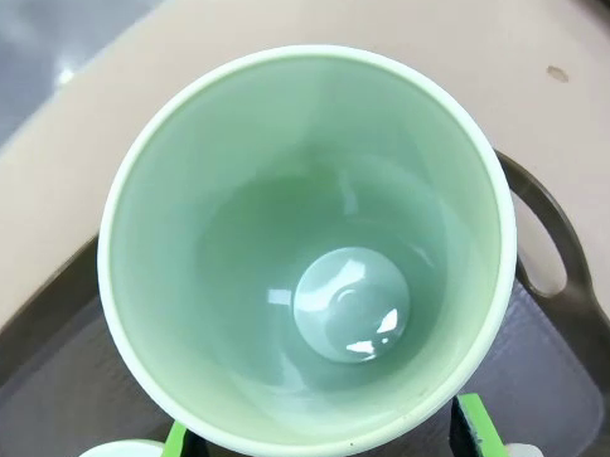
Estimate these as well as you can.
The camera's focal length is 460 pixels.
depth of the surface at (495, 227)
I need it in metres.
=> Approximately 0.086 metres.
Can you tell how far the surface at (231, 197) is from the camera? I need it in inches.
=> Looks like 5.1 inches.
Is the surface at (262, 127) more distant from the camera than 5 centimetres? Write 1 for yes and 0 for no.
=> 1
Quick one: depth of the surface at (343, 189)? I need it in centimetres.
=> Looks like 15.1 centimetres.
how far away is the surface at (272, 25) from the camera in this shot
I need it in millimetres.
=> 302 millimetres.
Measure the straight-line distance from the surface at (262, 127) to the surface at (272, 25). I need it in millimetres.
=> Around 222 millimetres, point to point.
